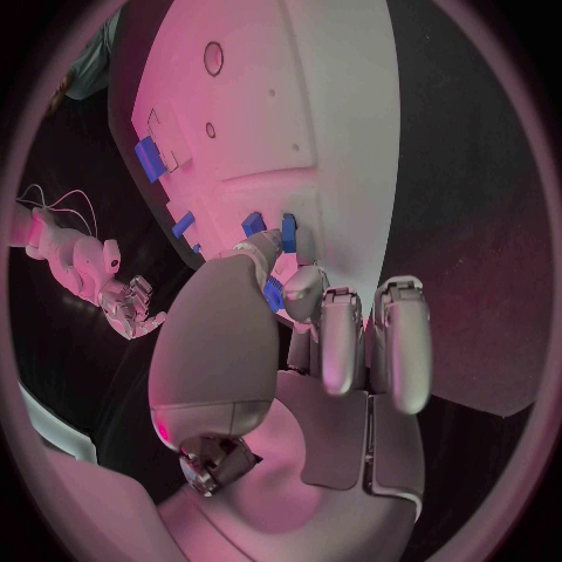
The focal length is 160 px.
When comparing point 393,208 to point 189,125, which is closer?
point 393,208

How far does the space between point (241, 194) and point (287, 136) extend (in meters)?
0.07

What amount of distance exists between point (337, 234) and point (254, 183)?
80 millimetres

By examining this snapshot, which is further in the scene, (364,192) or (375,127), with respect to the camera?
(364,192)

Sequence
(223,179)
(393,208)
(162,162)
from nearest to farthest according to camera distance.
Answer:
(393,208)
(223,179)
(162,162)

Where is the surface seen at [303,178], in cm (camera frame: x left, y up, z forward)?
(-1.4, 5.9, 10.5)

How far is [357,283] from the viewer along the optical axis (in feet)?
0.46

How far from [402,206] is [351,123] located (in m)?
0.05

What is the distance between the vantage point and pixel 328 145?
0.268 ft

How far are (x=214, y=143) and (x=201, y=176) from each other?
6.2 cm

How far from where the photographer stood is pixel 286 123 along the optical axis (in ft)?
0.26

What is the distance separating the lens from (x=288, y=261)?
18.2cm

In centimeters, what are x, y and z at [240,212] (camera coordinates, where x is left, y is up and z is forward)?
(4.6, 6.0, 16.2)

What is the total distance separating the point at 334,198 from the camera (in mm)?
103

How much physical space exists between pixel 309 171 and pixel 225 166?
0.08 m

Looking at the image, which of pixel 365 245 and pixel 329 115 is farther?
pixel 365 245

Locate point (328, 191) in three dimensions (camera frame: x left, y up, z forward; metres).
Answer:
(-0.031, 0.050, 0.102)

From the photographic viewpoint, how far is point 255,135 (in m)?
0.09

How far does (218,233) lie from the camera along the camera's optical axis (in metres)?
0.23

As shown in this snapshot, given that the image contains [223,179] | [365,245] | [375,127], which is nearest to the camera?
[375,127]

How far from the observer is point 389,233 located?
97 mm

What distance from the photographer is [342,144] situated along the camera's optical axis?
77 mm

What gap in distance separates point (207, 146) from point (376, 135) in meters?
0.14
